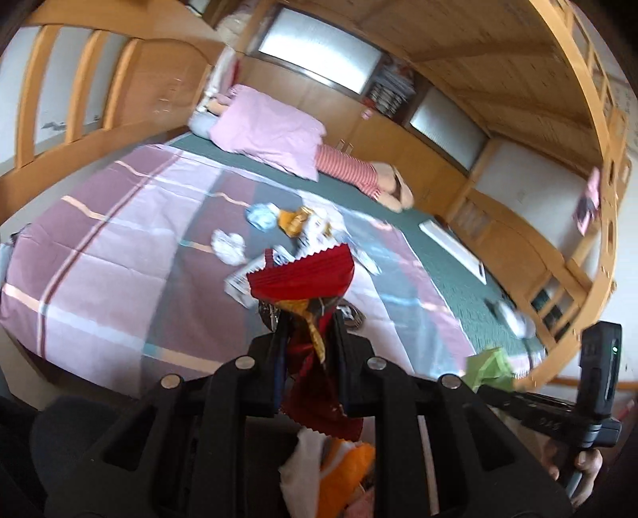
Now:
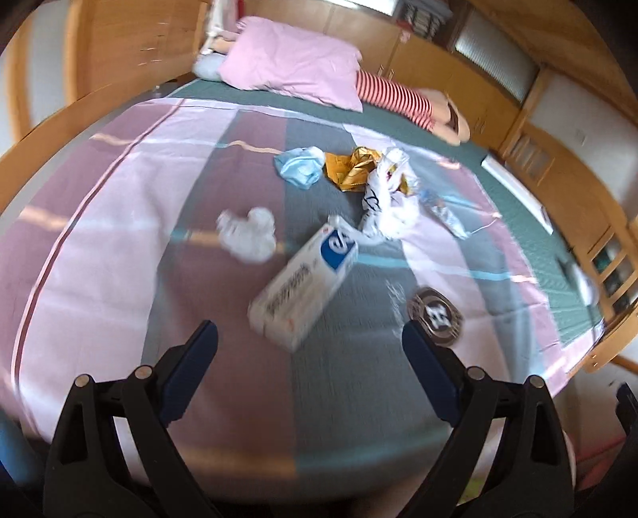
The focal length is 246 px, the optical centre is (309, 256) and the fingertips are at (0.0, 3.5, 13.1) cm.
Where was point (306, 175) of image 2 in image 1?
[265, 222]
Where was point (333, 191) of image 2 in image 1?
[282, 234]
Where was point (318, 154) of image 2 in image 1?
[274, 209]
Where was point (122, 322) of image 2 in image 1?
[148, 280]
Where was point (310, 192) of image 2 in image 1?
[266, 233]
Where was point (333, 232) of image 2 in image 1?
[276, 254]
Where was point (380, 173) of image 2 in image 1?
[310, 223]
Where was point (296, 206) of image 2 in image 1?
[256, 240]
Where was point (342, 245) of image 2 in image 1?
[281, 261]
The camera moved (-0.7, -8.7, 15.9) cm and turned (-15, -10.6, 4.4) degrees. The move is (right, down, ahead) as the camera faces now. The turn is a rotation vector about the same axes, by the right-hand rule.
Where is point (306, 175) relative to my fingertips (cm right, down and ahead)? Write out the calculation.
Same point in image 1: (265, 222)
Lens distortion: too large to triangulate
Depth ≈ 31.4 cm
Right of the camera ≈ -0.4 cm
Down from the camera ≈ -10.7 cm
Offset = (right, down, depth) - fingertips = (-0.4, -10.7, 31.4) - (0.0, 3.5, 13.1) = (-0.4, -14.2, 18.3) cm
If I closed now, would that point be between the fingertips? no
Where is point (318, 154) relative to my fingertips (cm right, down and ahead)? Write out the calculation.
Same point in image 1: (274, 209)
Lens distortion: too large to triangulate
Depth ≈ 31.7 cm
Right of the camera ≈ 1.2 cm
Down from the camera ≈ -14.1 cm
Offset = (right, down, depth) - fingertips = (1.2, -14.1, 31.7) - (0.0, 3.5, 13.1) = (1.2, -17.6, 18.6) cm
If I closed now, would that point be between the fingertips? no
